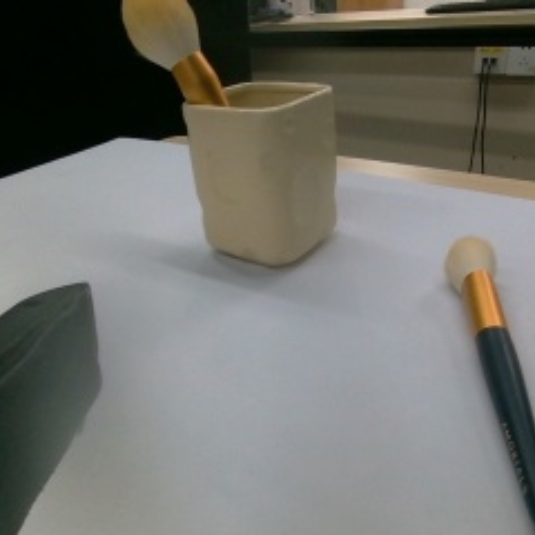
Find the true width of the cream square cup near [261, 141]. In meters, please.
Somewhere near 0.095 m.

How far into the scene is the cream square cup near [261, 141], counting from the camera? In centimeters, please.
Looks like 28.5 cm.

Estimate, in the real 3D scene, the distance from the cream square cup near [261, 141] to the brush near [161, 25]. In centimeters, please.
About 9.0 cm.

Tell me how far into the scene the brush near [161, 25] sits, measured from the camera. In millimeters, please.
The camera is 282 mm from the brush near [161, 25].

